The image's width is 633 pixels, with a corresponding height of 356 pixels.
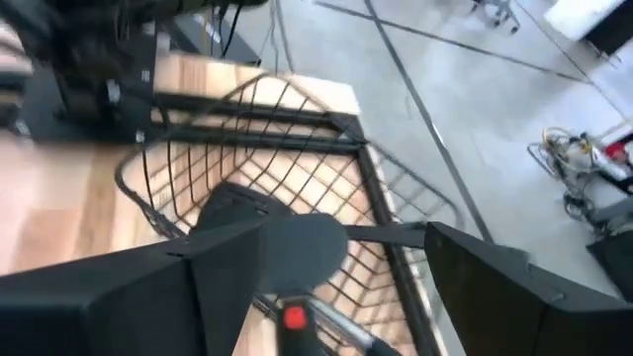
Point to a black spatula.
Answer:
[272,242]

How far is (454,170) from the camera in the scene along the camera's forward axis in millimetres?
2142

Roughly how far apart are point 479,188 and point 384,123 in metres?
0.769

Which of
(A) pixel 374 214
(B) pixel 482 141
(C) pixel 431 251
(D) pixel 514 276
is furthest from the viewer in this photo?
(B) pixel 482 141

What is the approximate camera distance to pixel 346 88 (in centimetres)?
63.1

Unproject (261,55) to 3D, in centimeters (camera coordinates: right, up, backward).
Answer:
(-35.4, 80.1, -207.5)

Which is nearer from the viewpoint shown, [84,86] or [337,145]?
[84,86]

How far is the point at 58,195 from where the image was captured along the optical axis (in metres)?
0.334

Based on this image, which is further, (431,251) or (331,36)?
(331,36)

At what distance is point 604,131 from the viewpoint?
140.62 inches

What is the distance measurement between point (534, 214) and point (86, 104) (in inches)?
101.85

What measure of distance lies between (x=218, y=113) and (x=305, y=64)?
185.2 cm

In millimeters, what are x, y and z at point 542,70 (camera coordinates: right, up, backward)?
(2869, 1384, -4040)

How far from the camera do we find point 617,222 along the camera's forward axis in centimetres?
233.4

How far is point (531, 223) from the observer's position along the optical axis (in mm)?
2139

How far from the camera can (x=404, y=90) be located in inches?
97.84

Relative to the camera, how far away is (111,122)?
376 mm

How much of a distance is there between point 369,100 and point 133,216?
205.2 cm
